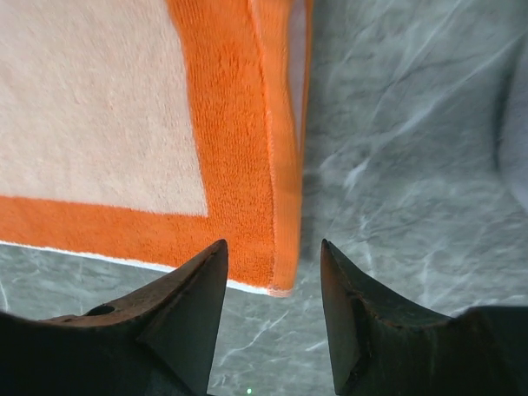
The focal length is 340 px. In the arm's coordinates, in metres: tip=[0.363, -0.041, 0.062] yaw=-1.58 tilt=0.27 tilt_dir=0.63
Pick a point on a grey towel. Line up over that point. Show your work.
Grey towel: pixel (527, 147)
Where the gripper would land: (286, 199)
Offset right in the picture ≈ 0.103 m
Offset up in the picture ≈ 0.038 m
Picture right, in the arm's axes = (cos(yaw), sin(yaw)) = (cos(-1.58), sin(-1.58)) = (-0.009, -1.000)
Picture up, in the arm's axes = (-sin(yaw), cos(yaw)) = (1.000, -0.009)
Move = offset right × picture right + offset up × picture up = 0.103 × (-0.009, -1.000) + 0.038 × (1.000, -0.009) = (0.037, -0.103) m
Target = tip + move = (0.363, -0.041) + (0.037, -0.103) = (0.400, -0.144) m
Length of the move = √(0.037² + (-0.103)²) = 0.109 m
Lined up to begin with (within 0.02 m)? 0.109 ≥ 0.02, so no
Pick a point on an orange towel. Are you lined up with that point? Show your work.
Orange towel: pixel (153, 113)
Where the gripper would land: (286, 199)
Offset right in the picture ≈ -0.063 m
Offset up in the picture ≈ 0.043 m
Picture right, in the arm's axes = (cos(yaw), sin(yaw)) = (cos(-1.58), sin(-1.58)) = (-0.009, -1.000)
Picture up, in the arm's axes = (-sin(yaw), cos(yaw)) = (1.000, -0.009)
Move = offset right × picture right + offset up × picture up = -0.063 × (-0.009, -1.000) + 0.043 × (1.000, -0.009) = (0.044, 0.063) m
Target = tip + move = (0.363, -0.041) + (0.044, 0.063) = (0.407, 0.022) m
Length of the move = √(0.044² + 0.063²) = 0.077 m
Lined up (within 0.02 m)? 0.077 ≥ 0.02, so no
